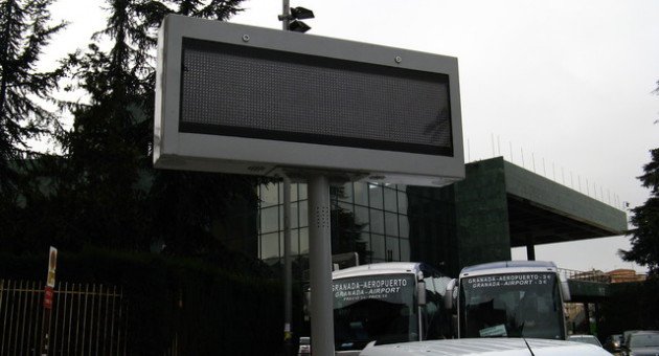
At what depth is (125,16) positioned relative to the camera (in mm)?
21406

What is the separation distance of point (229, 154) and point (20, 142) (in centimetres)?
1902

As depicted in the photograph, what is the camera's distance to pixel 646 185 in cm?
4072

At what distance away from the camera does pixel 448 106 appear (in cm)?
569

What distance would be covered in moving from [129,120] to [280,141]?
16.7 meters

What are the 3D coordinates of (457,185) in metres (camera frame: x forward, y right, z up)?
(45.25, 8.50, -0.52)

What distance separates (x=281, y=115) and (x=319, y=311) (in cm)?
153

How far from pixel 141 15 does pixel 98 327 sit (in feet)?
34.6

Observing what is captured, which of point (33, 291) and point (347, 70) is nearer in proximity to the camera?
point (347, 70)

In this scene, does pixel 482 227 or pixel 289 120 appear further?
pixel 482 227

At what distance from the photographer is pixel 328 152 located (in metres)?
5.05

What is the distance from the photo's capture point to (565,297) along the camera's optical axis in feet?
47.5

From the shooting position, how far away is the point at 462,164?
552 cm

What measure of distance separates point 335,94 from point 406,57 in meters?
0.74

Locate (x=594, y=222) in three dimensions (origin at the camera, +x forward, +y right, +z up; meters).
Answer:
(53.28, 20.70, -3.47)

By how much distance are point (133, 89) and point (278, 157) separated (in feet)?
53.9

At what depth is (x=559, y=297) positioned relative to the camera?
14.7m

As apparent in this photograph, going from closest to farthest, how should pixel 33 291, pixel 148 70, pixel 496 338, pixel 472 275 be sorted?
pixel 496 338 < pixel 33 291 < pixel 472 275 < pixel 148 70

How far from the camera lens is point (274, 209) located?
36.1 m

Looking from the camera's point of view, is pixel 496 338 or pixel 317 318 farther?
pixel 317 318

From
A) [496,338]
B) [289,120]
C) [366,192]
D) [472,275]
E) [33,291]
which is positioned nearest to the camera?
[496,338]

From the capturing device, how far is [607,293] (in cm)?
6191

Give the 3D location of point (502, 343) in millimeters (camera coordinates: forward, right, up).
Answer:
(3398, 862, -826)
